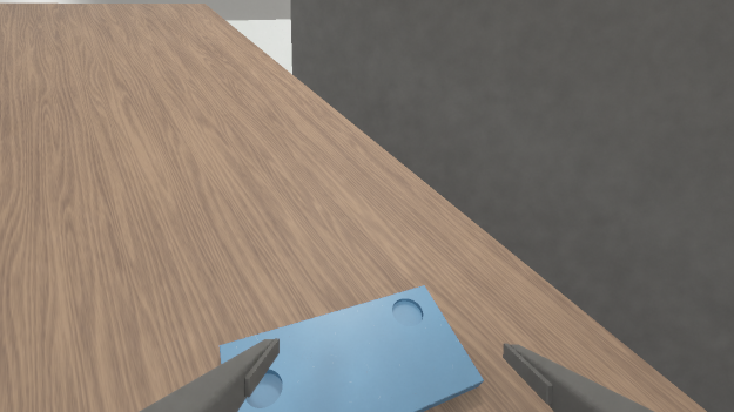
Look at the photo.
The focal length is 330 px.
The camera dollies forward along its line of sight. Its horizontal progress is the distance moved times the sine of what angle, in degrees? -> about 50 degrees
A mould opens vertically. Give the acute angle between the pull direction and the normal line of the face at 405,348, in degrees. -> about 0 degrees
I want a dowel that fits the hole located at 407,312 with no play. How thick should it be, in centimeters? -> about 3 cm
